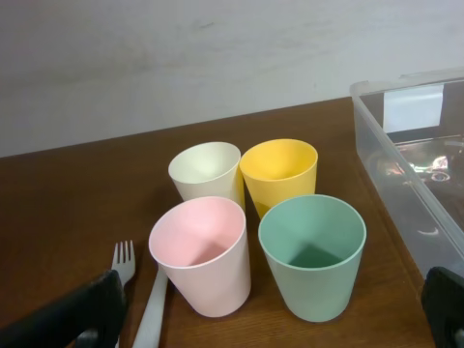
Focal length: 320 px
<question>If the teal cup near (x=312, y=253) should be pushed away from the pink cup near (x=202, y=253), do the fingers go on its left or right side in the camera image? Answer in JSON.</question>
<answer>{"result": "left"}</answer>
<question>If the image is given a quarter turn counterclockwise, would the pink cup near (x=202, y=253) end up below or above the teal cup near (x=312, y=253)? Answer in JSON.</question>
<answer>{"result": "below"}</answer>
